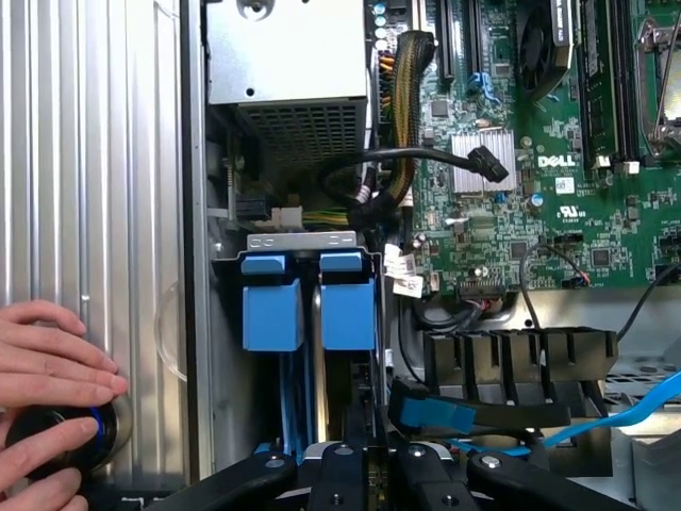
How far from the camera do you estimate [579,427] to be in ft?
0.604

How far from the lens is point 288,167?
25.4 cm

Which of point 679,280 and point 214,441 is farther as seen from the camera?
point 679,280

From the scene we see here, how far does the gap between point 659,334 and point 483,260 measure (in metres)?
0.149

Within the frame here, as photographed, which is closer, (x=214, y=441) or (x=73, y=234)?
(x=214, y=441)

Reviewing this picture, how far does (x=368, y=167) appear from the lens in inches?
12.37

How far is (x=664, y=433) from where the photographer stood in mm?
217

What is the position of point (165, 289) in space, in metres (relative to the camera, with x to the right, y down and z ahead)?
(-0.142, 0.023, 0.341)

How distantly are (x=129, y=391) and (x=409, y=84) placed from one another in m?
0.311

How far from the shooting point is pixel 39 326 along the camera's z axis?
0.302m

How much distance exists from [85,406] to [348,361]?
22.7 centimetres

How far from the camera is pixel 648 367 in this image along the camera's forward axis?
312mm

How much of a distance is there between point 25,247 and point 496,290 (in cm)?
38.2

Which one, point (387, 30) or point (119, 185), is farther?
point (119, 185)

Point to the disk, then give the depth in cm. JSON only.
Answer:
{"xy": [348, 305], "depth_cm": 17.0}

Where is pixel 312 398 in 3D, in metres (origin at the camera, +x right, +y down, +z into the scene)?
(-0.012, 0.060, 0.180)

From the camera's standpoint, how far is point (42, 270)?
34.6cm

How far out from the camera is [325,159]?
0.792 feet
